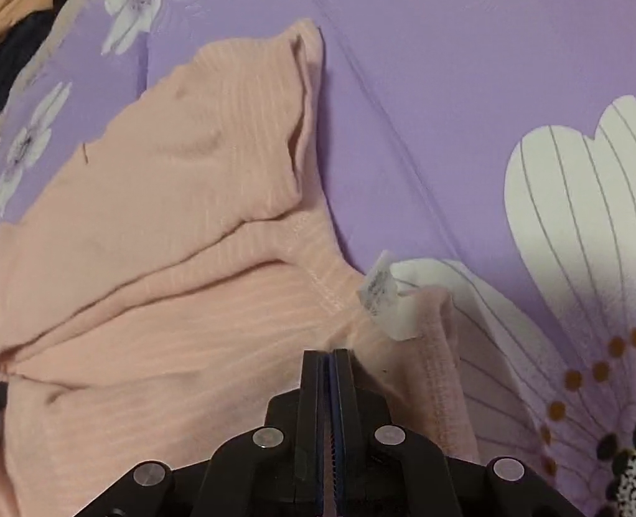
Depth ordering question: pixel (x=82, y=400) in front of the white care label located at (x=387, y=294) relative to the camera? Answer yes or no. no
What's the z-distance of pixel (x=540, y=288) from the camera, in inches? The camera is 4.3 in from pixel (x=540, y=288).
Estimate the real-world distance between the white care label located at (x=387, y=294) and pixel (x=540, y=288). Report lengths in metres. Somewhere around 0.050 m.
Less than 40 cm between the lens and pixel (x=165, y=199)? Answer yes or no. yes
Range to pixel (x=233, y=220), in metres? 0.163 m.
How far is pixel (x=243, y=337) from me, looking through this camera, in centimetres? Looks like 14.4 cm.
